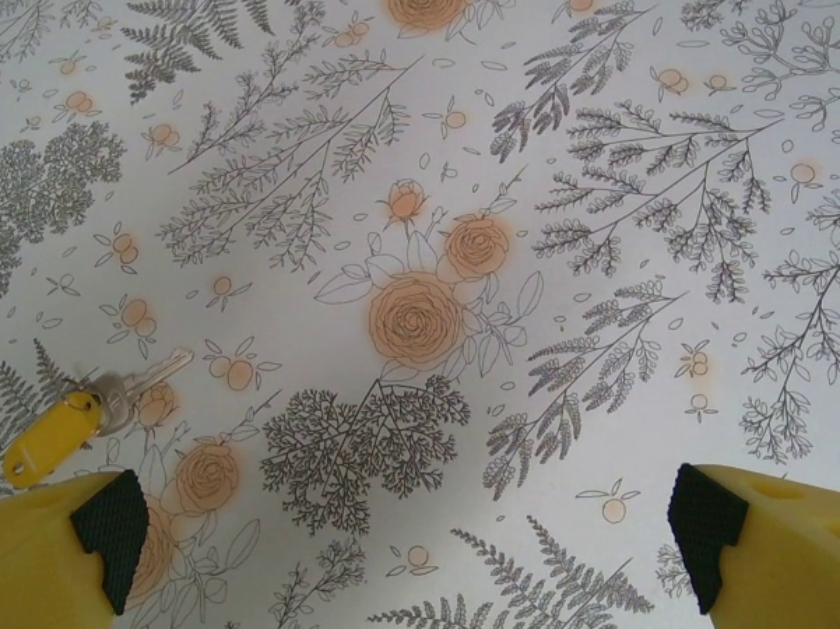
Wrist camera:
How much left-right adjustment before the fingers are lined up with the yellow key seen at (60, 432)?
0.15 meters left

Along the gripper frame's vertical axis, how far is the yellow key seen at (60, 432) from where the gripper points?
0.08 meters down

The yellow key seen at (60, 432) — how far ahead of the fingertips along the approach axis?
0.11 meters

